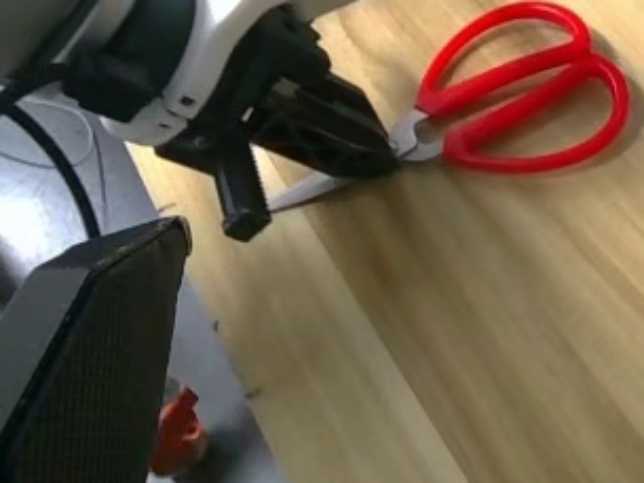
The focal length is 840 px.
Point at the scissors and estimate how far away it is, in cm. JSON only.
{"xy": [440, 100], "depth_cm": 36.4}
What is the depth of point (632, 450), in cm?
28.4
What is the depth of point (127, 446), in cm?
8.3
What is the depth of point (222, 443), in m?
0.940
